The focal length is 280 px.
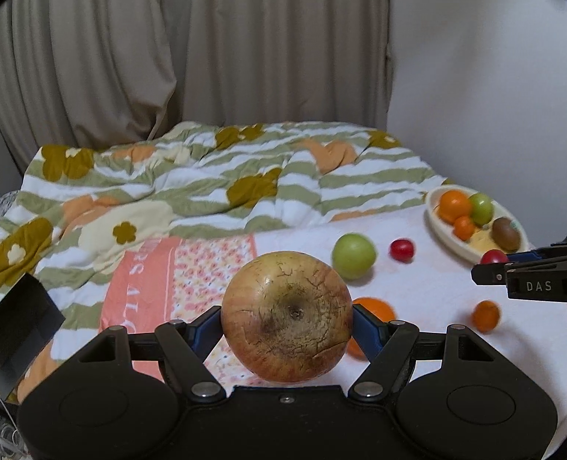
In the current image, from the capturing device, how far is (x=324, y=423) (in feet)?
0.158

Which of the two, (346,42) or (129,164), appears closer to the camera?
(129,164)

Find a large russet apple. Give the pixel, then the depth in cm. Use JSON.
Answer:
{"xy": [286, 317], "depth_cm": 11.8}

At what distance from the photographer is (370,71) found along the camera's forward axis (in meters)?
1.282

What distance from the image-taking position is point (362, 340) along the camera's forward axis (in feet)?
0.381

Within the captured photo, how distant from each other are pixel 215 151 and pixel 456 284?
39.12 inches

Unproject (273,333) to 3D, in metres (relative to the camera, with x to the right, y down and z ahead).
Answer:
(-0.005, 0.045, 0.115)

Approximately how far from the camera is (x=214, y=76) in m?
1.182

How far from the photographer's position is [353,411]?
51 millimetres

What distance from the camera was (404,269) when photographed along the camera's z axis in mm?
332

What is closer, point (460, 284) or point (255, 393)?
point (255, 393)

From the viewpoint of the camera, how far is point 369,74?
4.248ft

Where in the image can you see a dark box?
[23,323]

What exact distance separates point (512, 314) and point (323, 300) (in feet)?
1.077

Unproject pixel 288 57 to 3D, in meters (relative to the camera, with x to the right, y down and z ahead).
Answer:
(0.022, -0.867, 1.185)

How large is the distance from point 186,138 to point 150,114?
0.874 ft

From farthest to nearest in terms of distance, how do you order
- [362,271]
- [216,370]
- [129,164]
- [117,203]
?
1. [129,164]
2. [117,203]
3. [362,271]
4. [216,370]

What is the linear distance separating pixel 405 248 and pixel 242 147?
2.862 ft

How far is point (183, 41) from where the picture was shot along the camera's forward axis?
998 millimetres

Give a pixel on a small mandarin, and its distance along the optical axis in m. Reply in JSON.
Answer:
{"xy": [486, 315], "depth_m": 0.239}
